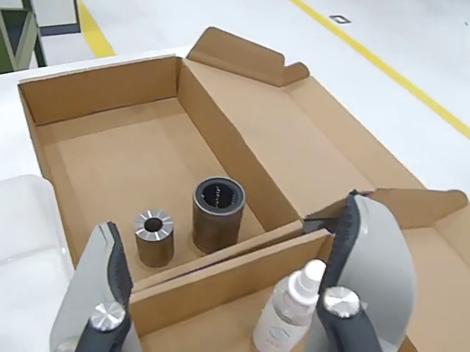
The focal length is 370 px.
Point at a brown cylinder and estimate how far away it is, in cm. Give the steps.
Location: (217, 201)
Edge pixels: (193, 215), (241, 215)
Size in the image = 241 - 193 = 48 px
Actual size ≈ 4.8 cm
Depth = focal length * actual size / size in the image = 370 * 4.8 / 48 = 37.0 cm
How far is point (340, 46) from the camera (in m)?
2.063
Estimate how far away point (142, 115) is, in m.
0.522
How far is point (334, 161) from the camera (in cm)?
51.3
